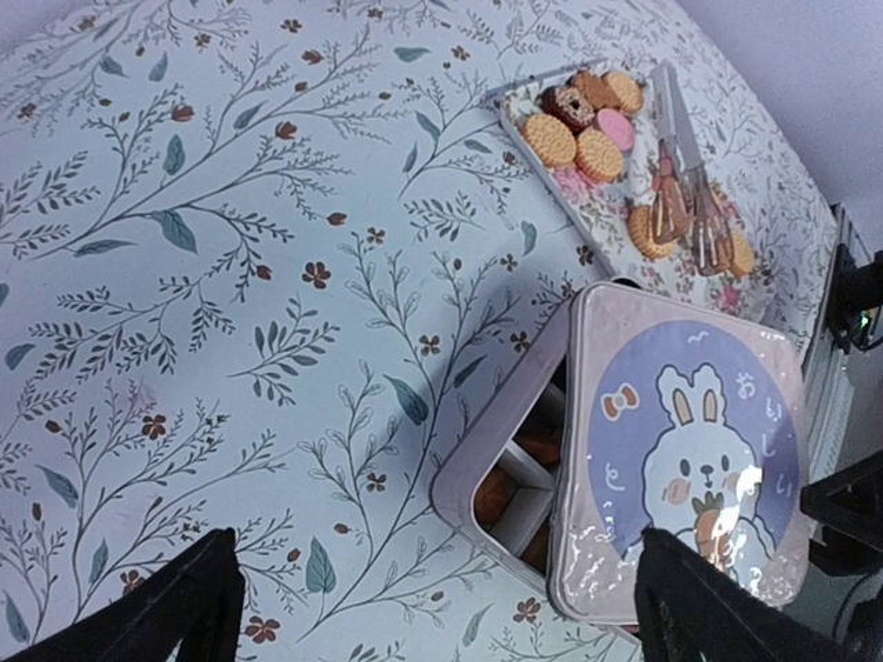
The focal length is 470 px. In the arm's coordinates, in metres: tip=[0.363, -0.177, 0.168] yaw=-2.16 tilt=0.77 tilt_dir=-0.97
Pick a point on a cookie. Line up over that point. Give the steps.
Cookie: at (547, 134)
Spot straight below the gripper: (337, 491)
Offset right in the image ~ 0.144 m
Offset up in the image ~ 0.258 m
Image right, in the arm's axes = (cos(yaw), sin(yaw)) = (cos(-2.16), sin(-2.16)) = (-0.556, -0.831)
Image up, in the arm's axes = (-sin(yaw), cos(yaw)) = (0.831, -0.556)
Move = offset right * image right + offset up * image up = 0.144 * (-0.556, -0.831) + 0.258 * (0.831, -0.556) = (0.134, -0.263) m
Target = tip + move = (0.363, -0.177) + (0.134, -0.263) = (0.497, -0.440) m
Length of the move = sqrt(0.134**2 + (-0.263)**2) = 0.295 m
Lined up already (within 0.02 m)? 0.295 >= 0.02, so no
